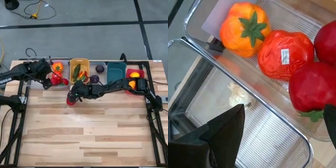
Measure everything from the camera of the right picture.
What width must the gripper clear to close on the red tomato at 285,54 (centimeters)? A rough figure will do. 8
